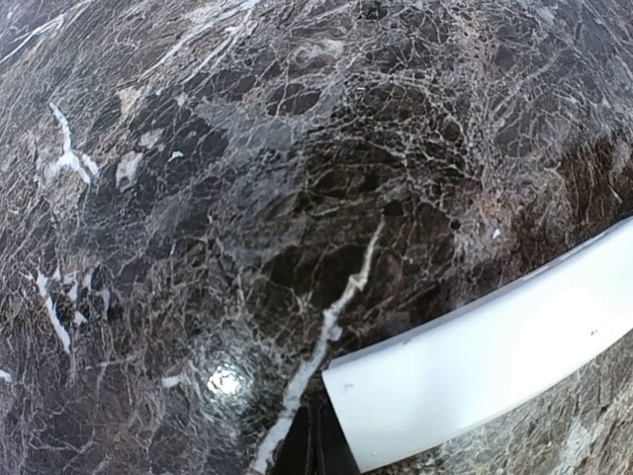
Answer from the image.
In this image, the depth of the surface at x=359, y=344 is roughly 99mm.
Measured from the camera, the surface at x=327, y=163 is 110mm away.
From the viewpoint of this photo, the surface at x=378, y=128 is 110mm away.
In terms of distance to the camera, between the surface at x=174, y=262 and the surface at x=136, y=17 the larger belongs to the surface at x=136, y=17.
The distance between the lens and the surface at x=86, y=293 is 114mm.
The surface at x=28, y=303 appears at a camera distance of 118mm.
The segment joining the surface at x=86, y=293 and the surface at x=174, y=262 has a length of 44mm.
